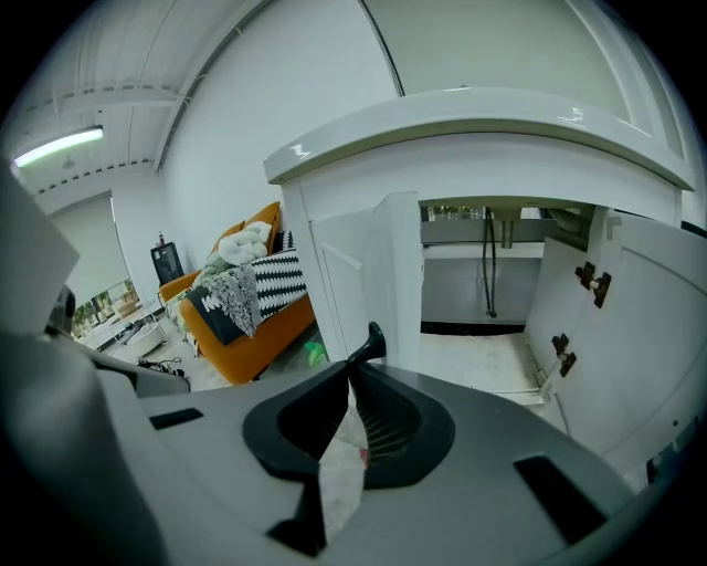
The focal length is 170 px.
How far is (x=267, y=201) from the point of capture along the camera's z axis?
0.932m

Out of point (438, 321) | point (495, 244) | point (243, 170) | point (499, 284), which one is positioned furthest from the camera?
point (243, 170)

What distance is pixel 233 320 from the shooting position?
48.6cm

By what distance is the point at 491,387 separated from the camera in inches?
12.55

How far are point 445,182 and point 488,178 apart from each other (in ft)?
0.206

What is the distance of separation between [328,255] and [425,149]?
24.5 centimetres

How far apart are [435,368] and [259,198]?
129.5cm

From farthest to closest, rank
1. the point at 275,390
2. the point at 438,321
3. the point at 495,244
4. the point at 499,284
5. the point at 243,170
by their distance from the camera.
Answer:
1. the point at 243,170
2. the point at 438,321
3. the point at 499,284
4. the point at 495,244
5. the point at 275,390

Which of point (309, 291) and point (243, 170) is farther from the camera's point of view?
point (243, 170)

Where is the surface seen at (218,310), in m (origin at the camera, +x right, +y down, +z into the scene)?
(-0.434, 0.094, 0.450)

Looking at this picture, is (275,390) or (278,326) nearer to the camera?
(275,390)

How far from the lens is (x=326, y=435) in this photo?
0.251 ft

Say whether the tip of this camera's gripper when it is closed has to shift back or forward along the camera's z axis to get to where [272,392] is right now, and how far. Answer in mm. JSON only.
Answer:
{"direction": "back", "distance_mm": 47}

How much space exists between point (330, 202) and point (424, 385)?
0.293 meters

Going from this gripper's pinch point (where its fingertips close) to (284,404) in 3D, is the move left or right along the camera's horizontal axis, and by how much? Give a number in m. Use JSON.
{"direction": "left", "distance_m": 0.019}

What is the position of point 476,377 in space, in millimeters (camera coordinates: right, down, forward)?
(347, 269, 361)

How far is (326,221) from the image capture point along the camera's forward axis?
29.7 cm

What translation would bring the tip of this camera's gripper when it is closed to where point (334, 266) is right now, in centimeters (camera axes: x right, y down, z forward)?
(-2.9, -8.1, 22.0)

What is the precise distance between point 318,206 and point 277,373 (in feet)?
2.781

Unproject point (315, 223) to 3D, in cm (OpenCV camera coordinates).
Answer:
(-7.1, -11.1, 30.9)

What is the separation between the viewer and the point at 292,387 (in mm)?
67

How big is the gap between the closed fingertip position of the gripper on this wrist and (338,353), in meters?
0.360

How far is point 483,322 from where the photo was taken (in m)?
0.676

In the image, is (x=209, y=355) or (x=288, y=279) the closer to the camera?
(x=209, y=355)

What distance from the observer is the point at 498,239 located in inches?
19.35

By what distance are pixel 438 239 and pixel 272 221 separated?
0.841m

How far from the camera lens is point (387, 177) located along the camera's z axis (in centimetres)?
22.7
